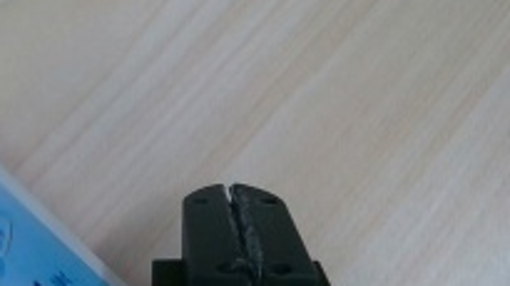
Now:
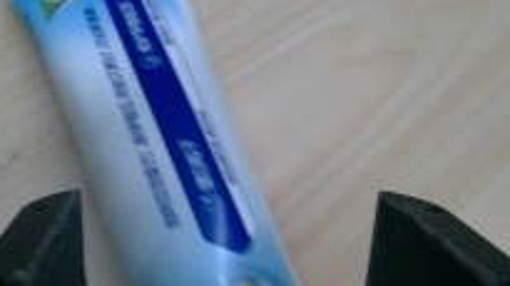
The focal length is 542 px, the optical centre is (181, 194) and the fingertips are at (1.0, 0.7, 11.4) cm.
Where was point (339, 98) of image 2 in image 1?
[83, 41]
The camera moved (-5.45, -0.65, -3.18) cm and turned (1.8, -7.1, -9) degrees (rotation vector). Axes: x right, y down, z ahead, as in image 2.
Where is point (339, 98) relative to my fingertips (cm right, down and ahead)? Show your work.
Match in image 1: (83, 41)
Lens distortion: small
Without the rotation = (83, 41) rotated by (-1.8, 7.1, 9) degrees = (175, 53)
Parallax in x = 175 − 339 = -164 px
Pixels from centre = 175 − 181 = -6 px
Depth = (focal length × move right − pixels from centre × move ahead) ÷ parallax = (542 × (-5.45) − (-6) × (-3.18)) ÷ (-164) = (-2953.9 − 19.08) ÷ (-164) = -2972.98 ÷ (-164) = 18.1 cm
Right of the camera = (x − centre x) × depth ÷ focal length = (339 − 181) × 18.1 ÷ 542 = 5.3 cm
Down from the camera = (y − centre y) × depth ÷ focal length = (98 − 194) × 18.1 ÷ 542 = -3.2 cm
Offset = (right, down, depth) − fingertips = (5.3, -3.2, 18.1) − (1.0, 0.7, 11.4) = (4.3, -3.9, 6.7) cm
Between the fingers? no
